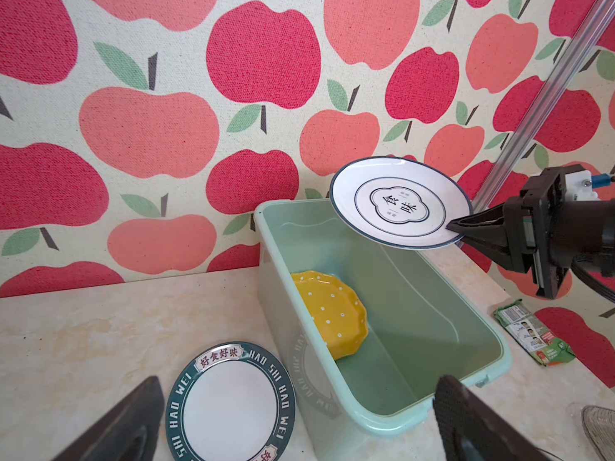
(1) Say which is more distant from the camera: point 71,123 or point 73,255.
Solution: point 73,255
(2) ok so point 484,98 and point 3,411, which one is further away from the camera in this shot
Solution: point 484,98
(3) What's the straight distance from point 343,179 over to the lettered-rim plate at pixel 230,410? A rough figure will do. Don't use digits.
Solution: thirty-six centimetres
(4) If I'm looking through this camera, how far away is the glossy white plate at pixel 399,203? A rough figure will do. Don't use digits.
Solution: thirty-eight centimetres
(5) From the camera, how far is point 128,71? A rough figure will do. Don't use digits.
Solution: thirty-seven centimetres
